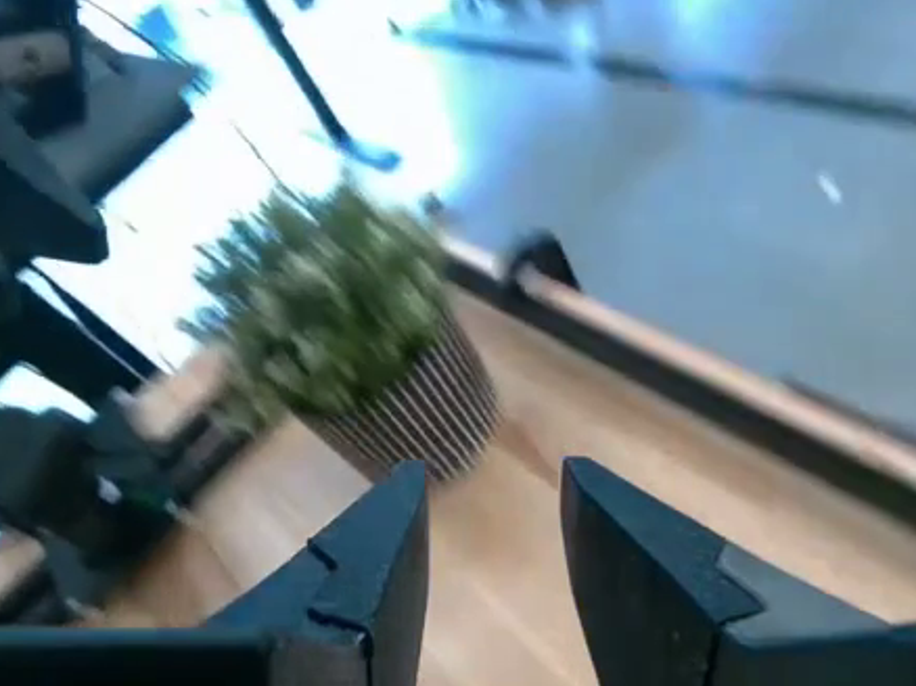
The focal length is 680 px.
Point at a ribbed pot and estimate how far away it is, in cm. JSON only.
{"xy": [431, 419], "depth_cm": 45.3}
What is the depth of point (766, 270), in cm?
154.2
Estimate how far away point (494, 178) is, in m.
2.167
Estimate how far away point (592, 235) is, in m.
1.839
